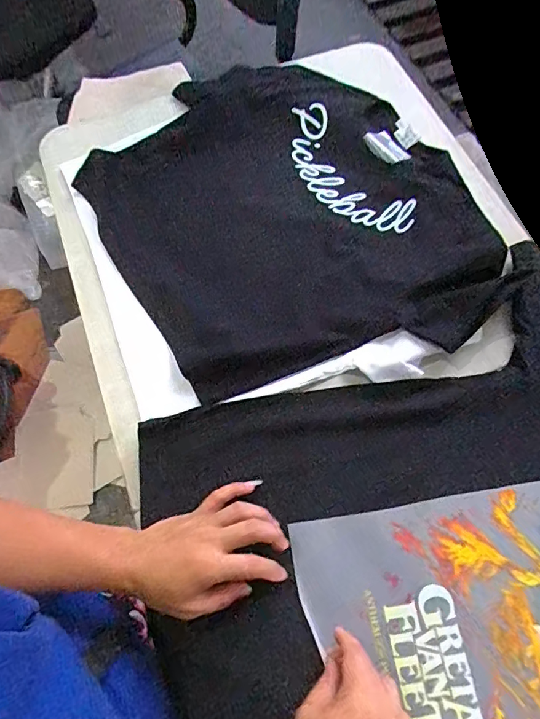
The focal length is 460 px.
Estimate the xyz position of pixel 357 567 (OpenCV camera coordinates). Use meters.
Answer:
(0.090, 0.213, 0.467)

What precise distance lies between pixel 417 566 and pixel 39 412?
123.3cm

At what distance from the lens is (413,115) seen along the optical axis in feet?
2.316

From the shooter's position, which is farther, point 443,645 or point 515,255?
point 515,255

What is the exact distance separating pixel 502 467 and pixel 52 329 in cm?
142.8

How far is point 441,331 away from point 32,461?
1.216m

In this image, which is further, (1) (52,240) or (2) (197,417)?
(1) (52,240)

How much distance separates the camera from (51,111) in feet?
4.757

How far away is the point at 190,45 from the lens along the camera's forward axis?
119.7cm

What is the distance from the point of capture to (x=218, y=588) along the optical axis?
43.1 cm

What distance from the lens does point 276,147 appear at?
2.271 feet

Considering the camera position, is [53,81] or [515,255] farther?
[53,81]

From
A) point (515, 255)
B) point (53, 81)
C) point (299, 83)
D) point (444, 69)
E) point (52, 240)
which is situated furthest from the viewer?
point (444, 69)

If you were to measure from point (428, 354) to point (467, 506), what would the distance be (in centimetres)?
17.7

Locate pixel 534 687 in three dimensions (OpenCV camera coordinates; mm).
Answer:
(247, 307, 426)

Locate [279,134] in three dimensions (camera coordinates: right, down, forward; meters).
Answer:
(0.015, -0.345, 0.700)

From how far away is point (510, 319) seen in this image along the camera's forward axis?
56.1 centimetres

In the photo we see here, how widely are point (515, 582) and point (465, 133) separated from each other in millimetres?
1857

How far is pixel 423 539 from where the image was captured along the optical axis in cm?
47.5

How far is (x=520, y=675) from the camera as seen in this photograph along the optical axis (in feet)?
1.407

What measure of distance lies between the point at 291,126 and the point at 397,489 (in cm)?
55.1

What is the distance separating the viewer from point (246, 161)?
69.2 centimetres

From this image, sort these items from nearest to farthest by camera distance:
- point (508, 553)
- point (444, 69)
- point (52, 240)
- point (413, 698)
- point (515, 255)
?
point (413, 698) → point (508, 553) → point (515, 255) → point (52, 240) → point (444, 69)
